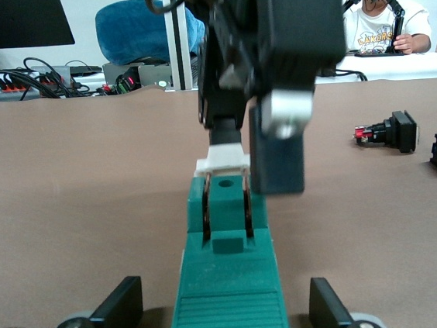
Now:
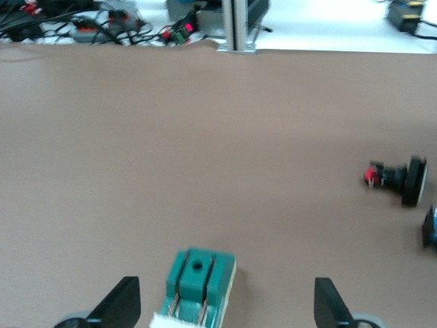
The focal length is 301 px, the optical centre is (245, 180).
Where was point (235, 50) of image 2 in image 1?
[182, 89]
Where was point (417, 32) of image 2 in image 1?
[337, 73]
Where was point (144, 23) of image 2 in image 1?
[80, 85]
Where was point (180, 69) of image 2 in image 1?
[129, 105]
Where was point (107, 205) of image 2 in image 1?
[64, 200]
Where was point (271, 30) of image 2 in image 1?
hidden
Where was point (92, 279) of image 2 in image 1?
[54, 271]
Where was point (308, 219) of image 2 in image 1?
[319, 173]
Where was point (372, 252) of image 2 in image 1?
[400, 184]
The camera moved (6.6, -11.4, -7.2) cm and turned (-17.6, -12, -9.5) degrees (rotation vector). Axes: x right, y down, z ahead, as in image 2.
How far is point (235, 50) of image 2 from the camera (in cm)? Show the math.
Same point in image 1: (182, 89)
Lens distortion: small
With the camera's turn undone = (182, 89) rotated by (17.6, 12, 9.5) degrees = (268, -29)
Parallax in y = -29 - 50 = -79 px
Pixels from centre = -29 - 180 = -209 px
Depth = (focal length * move down - pixels from centre * move ahead) / parallax = (301 * (-11.4) - (-209) * (-7.2)) / (-79) = (-3431.4 - 1504.8) / (-79) = -4936.2 / (-79) = 62.5 cm
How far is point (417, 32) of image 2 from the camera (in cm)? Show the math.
Same point in image 1: (337, 73)
Lens distortion: small
With the camera's turn undone = (337, 73) rotated by (17.6, 12, 9.5) degrees = (469, -39)
Parallax in y = -39 - 32 = -71 px
Pixels from centre = -39 - 180 = -219 px
Depth = (focal length * move down - pixels from centre * move ahead) / parallax = (301 * (-11.4) - (-219) * (-7.2)) / (-71) = (-3431.4 - 1576.8) / (-71) = -5008.2 / (-71) = 70.5 cm
